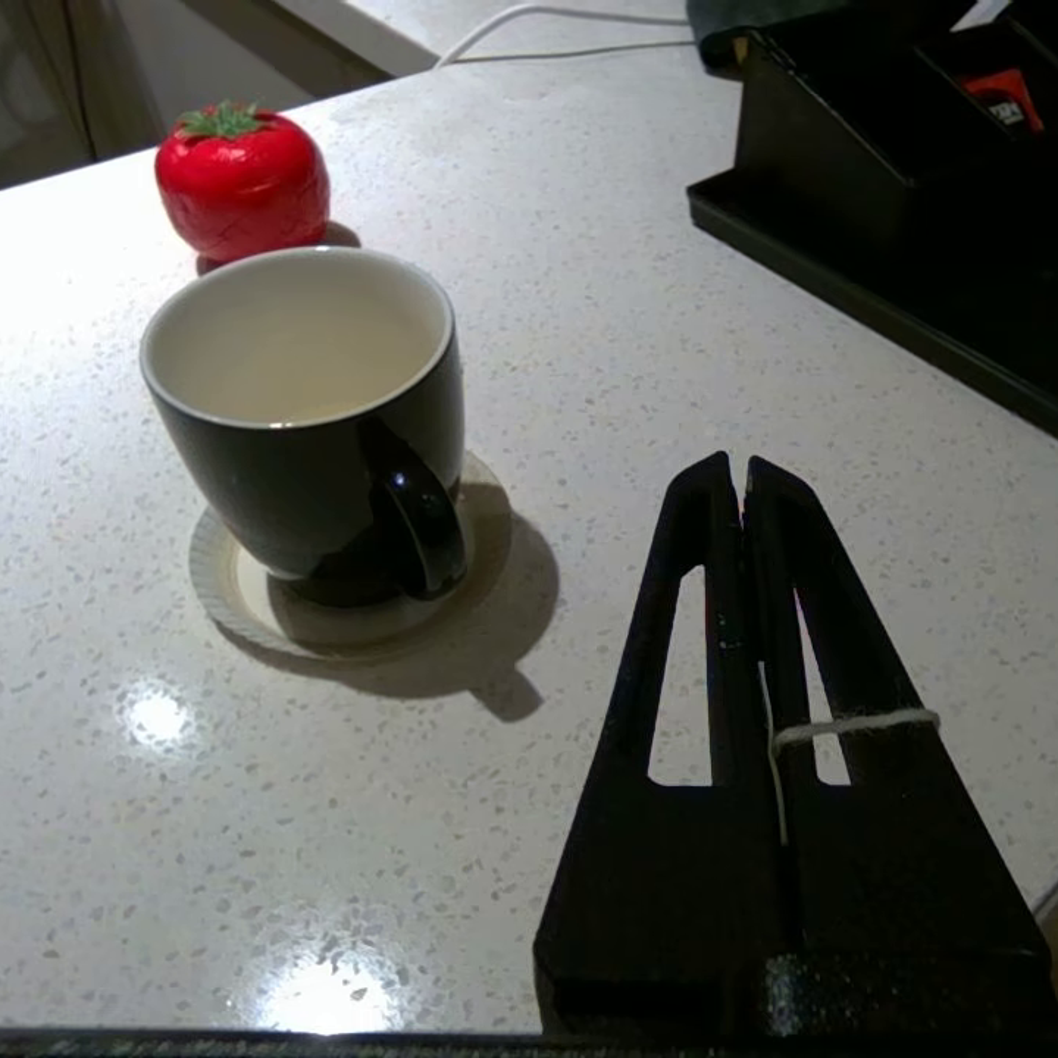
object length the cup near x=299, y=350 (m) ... 0.118
